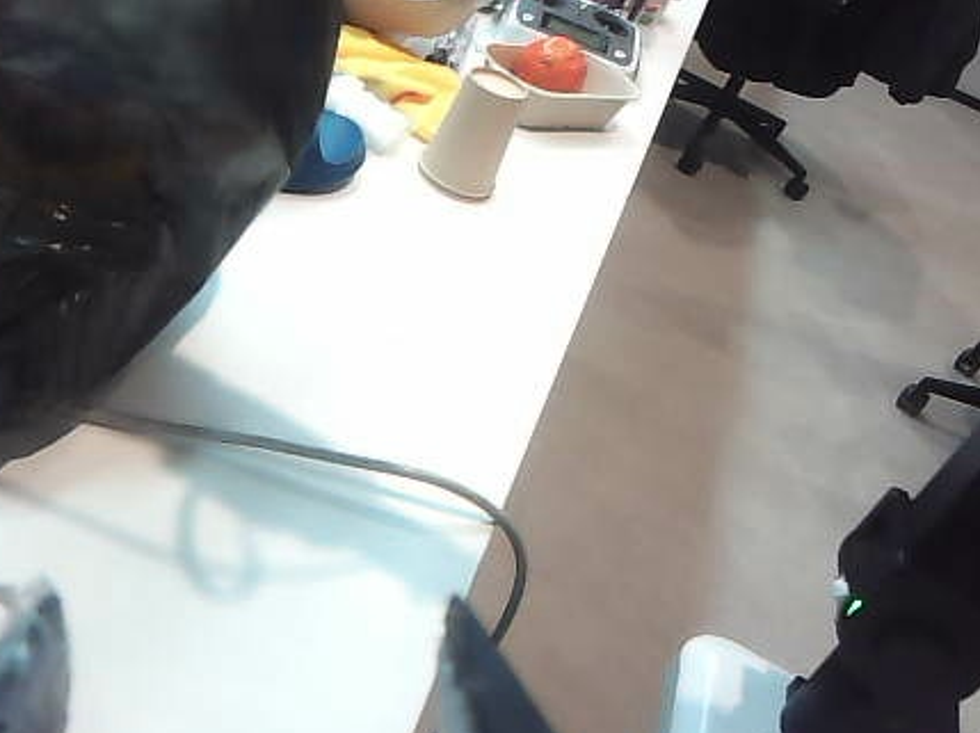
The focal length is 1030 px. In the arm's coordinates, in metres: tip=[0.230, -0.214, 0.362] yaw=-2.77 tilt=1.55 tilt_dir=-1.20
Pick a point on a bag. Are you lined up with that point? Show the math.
Bag: pixel (106, 78)
Going straight down, the gripper lands: below the picture
Gap right in the picture ≈ -0.077 m
Gap up in the picture ≈ 0.359 m
Picture right, in the arm's axes = (cos(yaw), sin(yaw)) = (cos(-2.77), sin(-2.77)) = (-0.932, -0.363)
Picture up, in the arm's axes = (-sin(yaw), cos(yaw)) = (0.363, -0.932)
Move = gap right × picture right + gap up × picture up = -0.077 × (-0.932, -0.363) + 0.359 × (0.363, -0.932) = (0.202, -0.307) m
New position = tip + move = (0.230, -0.214) + (0.202, -0.307) = (0.432, -0.521) m
Length of the move = √(0.202² + (-0.307)²) = 0.367 m
Lined up (within 0.02 m)? 0.367 ≥ 0.02, so no
